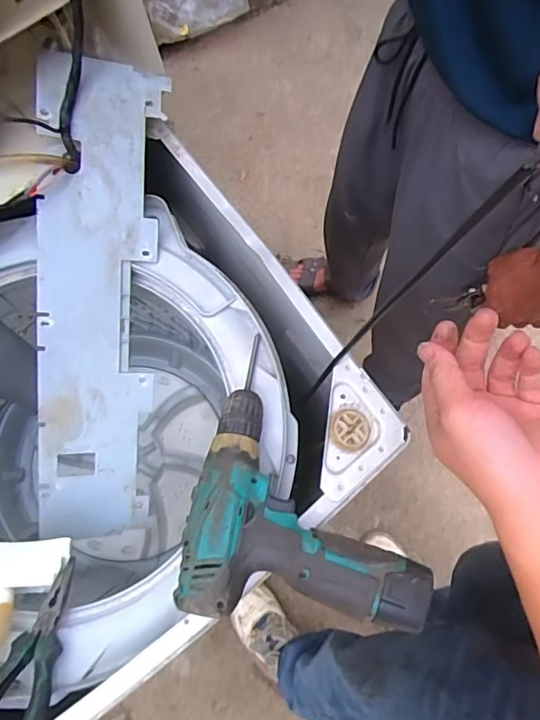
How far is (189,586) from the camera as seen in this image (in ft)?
1.26

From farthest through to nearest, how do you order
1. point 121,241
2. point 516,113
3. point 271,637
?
point 271,637 → point 121,241 → point 516,113

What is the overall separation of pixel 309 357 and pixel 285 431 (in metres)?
0.13

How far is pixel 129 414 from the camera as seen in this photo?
55.1 centimetres

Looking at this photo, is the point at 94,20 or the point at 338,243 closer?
the point at 94,20

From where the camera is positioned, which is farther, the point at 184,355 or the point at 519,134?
the point at 184,355

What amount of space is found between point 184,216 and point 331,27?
1413 mm

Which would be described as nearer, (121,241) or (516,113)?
(516,113)

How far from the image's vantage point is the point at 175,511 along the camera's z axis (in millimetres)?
862

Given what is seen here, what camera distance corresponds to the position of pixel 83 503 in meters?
0.55

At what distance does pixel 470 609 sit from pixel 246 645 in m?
0.48

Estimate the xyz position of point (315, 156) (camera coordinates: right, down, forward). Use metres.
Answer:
(0.138, -0.613, 1.524)

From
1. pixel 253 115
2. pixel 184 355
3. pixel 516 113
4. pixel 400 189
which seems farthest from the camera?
pixel 253 115

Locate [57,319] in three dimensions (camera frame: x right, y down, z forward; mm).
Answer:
(-214, -41, 509)

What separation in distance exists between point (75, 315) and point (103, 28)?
0.993 feet

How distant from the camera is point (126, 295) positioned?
0.53m

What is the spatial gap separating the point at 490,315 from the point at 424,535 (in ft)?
3.35

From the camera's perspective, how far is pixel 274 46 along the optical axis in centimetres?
167.3

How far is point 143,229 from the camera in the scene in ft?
1.72

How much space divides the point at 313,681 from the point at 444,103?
788 millimetres

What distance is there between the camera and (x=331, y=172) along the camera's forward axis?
5.036ft

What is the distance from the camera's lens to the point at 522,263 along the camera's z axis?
1.847ft

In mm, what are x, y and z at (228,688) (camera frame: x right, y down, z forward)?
(-89, 704, 1083)
